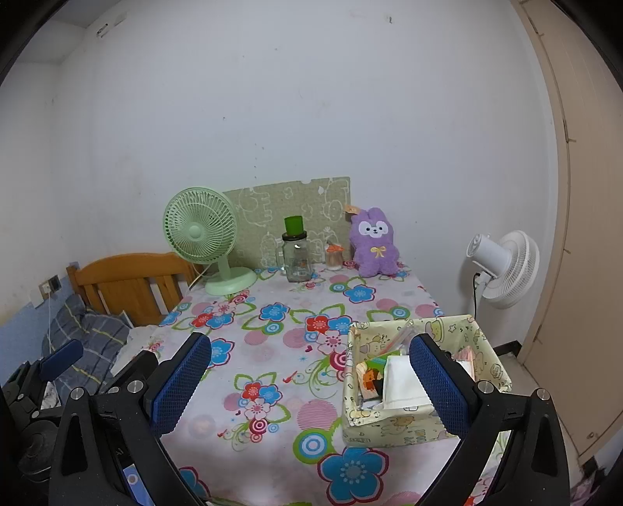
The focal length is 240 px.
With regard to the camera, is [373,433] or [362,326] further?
[362,326]

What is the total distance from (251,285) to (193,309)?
19.3cm

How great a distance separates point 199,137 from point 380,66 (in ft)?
2.113

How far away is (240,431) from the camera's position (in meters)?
0.269

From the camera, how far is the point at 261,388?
34.9cm

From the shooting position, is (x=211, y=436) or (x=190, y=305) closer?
(x=211, y=436)

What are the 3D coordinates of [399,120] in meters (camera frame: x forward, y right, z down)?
(0.626, 0.288, -0.471)

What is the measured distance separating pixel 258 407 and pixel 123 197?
3.057 feet

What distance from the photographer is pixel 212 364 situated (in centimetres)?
40.4

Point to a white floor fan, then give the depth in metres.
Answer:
[502,269], 0.600 metres

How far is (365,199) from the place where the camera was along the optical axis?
0.737 metres

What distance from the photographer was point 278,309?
1.870ft

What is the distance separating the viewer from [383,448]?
0.226m

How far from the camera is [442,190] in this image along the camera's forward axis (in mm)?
707

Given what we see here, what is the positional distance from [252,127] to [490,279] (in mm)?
935

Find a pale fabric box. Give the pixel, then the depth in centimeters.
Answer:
[391,426], 19.6 centimeters

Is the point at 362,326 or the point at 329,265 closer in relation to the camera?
the point at 362,326

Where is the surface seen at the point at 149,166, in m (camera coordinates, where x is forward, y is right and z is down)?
(0.686, -0.592, -0.374)

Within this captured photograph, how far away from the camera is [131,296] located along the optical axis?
863 mm
